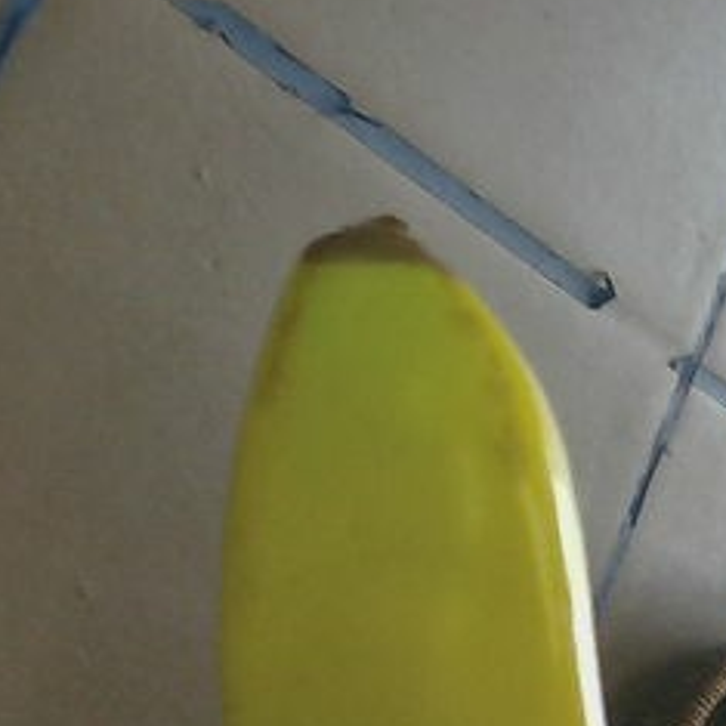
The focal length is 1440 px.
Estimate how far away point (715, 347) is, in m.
0.67
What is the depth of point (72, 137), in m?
0.39
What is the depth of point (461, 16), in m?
0.49
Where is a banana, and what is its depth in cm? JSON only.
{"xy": [415, 705], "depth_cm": 12.8}
